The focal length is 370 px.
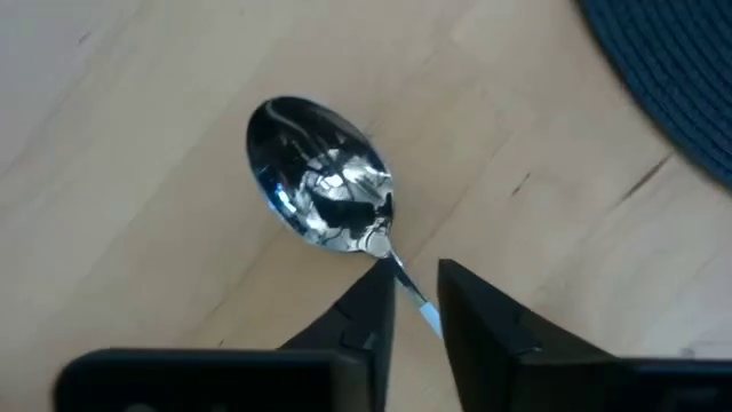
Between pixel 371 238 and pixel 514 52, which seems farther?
pixel 514 52

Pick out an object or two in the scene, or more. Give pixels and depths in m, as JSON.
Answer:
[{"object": "metal spoon", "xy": [320, 188], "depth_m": 0.106}]

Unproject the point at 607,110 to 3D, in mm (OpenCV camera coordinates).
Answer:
(88, -37, 136)

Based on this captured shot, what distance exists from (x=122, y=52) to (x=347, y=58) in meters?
0.072

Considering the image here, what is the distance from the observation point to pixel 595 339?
134mm

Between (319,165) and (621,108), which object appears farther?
(621,108)

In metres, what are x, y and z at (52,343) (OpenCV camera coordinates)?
(-0.100, 0.042, 0.115)

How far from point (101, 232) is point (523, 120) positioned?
147mm

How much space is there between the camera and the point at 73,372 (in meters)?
0.035

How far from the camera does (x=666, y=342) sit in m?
0.137

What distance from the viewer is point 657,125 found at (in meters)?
0.137

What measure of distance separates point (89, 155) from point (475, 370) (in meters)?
0.128

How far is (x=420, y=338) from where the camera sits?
0.124 m

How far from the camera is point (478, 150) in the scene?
0.130 metres

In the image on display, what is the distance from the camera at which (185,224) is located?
0.391 ft

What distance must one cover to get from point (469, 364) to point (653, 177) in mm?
119

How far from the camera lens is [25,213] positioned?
114 millimetres
